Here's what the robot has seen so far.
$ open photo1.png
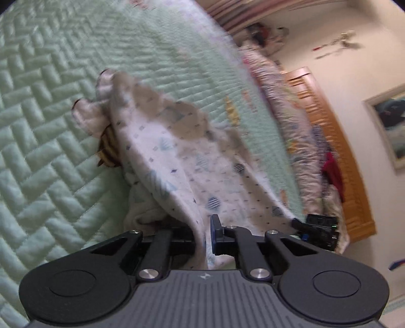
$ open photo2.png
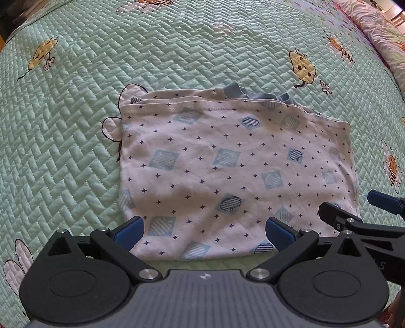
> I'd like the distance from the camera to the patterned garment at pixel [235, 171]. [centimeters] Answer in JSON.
{"value_cm": 23}
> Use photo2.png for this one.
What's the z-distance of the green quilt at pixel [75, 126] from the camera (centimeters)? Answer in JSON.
{"value_cm": 22}
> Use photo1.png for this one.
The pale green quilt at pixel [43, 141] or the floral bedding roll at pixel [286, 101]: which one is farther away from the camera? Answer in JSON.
{"value": "floral bedding roll"}
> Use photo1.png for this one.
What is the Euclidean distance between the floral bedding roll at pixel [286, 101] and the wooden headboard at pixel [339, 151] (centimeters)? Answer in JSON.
{"value_cm": 66}
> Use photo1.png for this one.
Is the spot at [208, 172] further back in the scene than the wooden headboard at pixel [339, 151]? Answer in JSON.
{"value": false}
